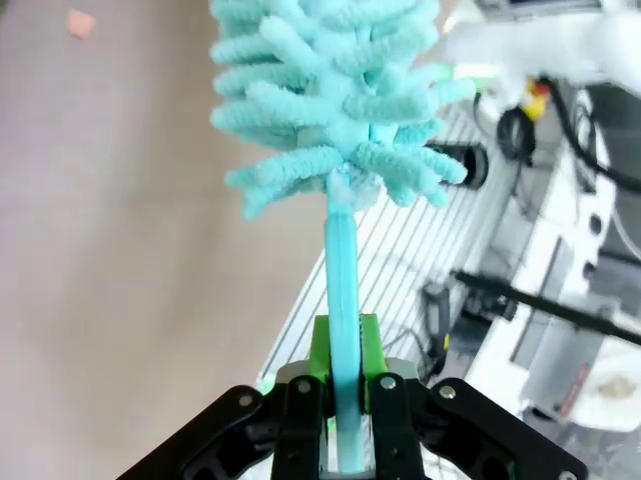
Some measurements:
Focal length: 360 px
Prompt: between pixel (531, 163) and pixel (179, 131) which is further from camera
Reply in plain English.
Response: Farther: pixel (531, 163)

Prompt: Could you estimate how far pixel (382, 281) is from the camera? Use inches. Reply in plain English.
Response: About 24.8 in from the camera.

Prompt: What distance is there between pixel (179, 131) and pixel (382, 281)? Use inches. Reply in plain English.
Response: ~17.6 in

